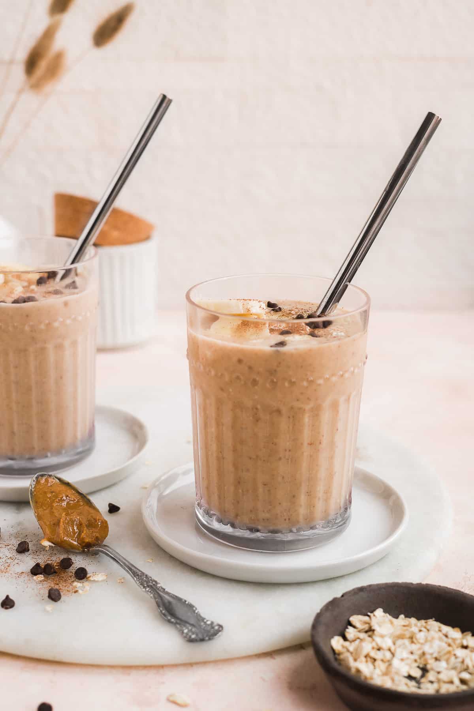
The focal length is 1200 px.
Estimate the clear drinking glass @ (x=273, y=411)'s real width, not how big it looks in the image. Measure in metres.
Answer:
about 0.069 metres
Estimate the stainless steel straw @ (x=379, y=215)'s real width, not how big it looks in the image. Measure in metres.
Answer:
about 0.007 metres
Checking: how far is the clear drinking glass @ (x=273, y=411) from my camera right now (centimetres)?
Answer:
about 49.2 centimetres
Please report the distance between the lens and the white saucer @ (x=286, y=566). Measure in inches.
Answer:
about 19.1 inches
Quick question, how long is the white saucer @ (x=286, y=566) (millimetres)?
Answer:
about 108 millimetres
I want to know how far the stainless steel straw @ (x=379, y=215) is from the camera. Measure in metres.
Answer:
about 0.500 metres
